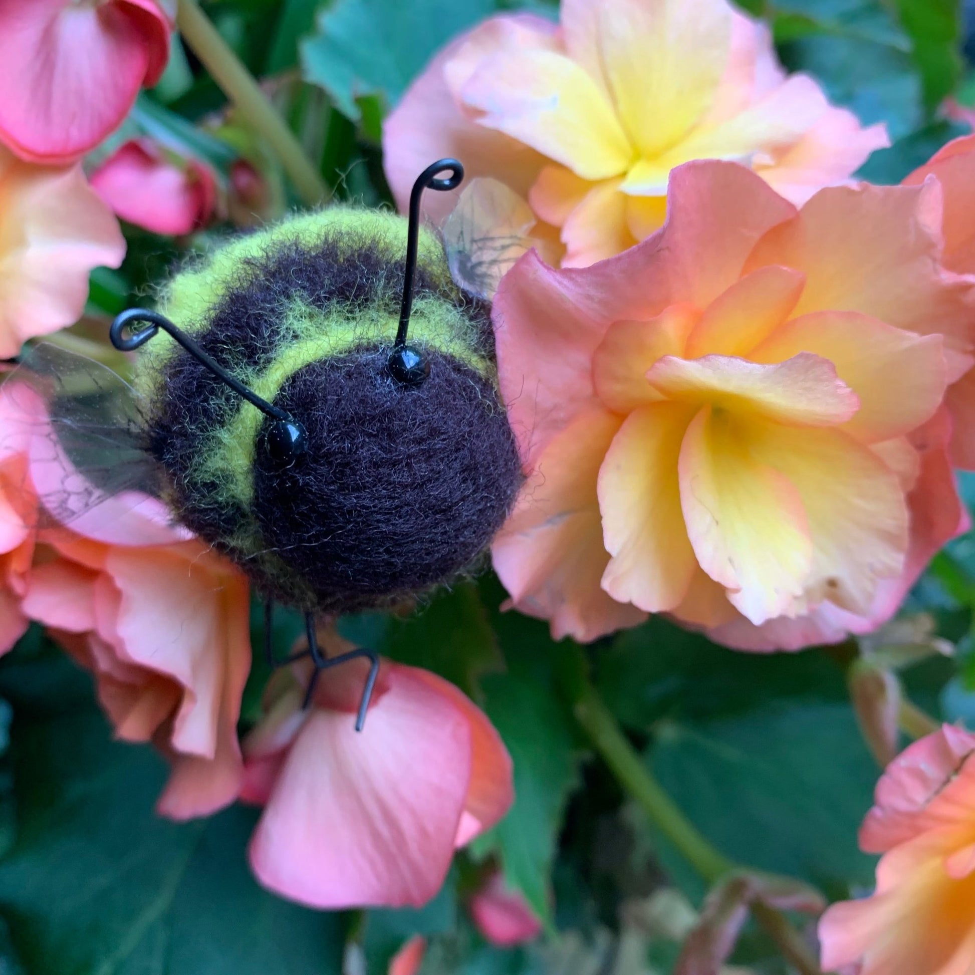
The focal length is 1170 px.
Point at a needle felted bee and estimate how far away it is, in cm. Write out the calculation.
Position in the image: (309, 414)
Endpoints: (24, 367), (512, 437)
Span in pixels = sqrt((512 - 24)^2 + (437 - 367)^2) = 493 px
True span: about 6.4 cm
Distance from the camera = focal length * true span / span in pixels = 1170 * 6.4 / 493 = 15.2 cm
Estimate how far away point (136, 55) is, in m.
0.186
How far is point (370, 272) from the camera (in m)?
0.159
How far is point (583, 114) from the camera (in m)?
0.186
